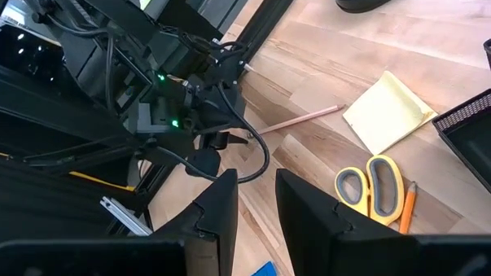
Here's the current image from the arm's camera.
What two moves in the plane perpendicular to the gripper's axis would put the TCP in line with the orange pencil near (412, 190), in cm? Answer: 16.8 centimeters to the right / 9.1 centimeters down.
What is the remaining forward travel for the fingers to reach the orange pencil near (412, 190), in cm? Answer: Approx. 13.2 centimeters.
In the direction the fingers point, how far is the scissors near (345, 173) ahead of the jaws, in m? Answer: Approx. 0.186 meters.
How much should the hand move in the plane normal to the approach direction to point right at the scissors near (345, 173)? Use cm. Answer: 12.2 centimeters to the right / 10.2 centimeters down.
